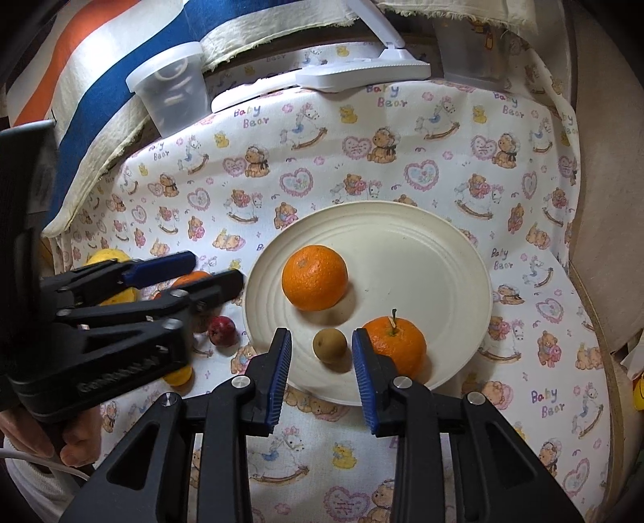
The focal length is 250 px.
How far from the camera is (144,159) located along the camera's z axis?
0.23 metres

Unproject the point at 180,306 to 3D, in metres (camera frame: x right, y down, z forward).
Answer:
(-0.065, 0.016, 0.099)

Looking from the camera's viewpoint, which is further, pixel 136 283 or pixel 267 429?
pixel 136 283

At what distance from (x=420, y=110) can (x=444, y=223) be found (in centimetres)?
11.0

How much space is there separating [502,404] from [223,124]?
35.1 centimetres

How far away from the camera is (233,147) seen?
0.23m

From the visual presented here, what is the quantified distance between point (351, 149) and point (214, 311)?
0.21m

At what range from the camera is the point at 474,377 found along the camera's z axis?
145 mm

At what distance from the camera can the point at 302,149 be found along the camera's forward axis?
0.735 ft

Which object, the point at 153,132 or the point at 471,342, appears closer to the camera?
the point at 471,342

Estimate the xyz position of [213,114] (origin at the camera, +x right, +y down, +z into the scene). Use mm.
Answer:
(-129, -187, 230)

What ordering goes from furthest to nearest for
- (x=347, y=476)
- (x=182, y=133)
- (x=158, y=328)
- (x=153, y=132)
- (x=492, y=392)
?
(x=153, y=132) → (x=182, y=133) → (x=492, y=392) → (x=347, y=476) → (x=158, y=328)

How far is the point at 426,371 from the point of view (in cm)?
13.8

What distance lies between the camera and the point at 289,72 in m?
0.22

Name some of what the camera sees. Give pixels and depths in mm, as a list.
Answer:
- cream round plate [423, 250]: 210 mm
- small brown round fruit [330, 344]: 152 mm
- stemmed orange [397, 346]: 127 mm

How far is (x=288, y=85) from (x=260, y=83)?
0.112 ft

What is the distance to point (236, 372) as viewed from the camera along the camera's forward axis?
0.573 feet

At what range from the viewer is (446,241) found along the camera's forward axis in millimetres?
202
